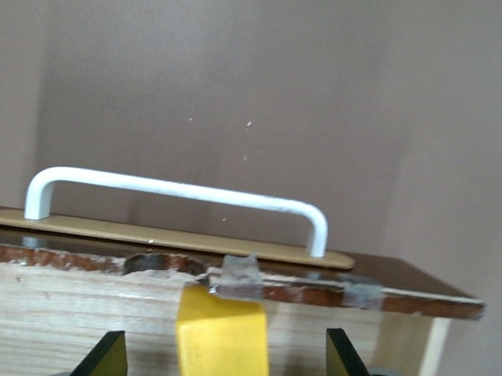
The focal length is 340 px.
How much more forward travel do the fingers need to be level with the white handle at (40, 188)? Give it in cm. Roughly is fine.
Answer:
roughly 2 centimetres
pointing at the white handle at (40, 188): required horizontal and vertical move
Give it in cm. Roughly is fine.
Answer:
10 centimetres left, then 7 centimetres up
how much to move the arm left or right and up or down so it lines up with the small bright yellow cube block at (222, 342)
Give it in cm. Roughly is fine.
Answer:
0 centimetres left, then 1 centimetre down
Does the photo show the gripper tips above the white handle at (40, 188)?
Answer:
no
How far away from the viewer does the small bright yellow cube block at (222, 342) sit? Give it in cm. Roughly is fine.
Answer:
roughly 18 centimetres
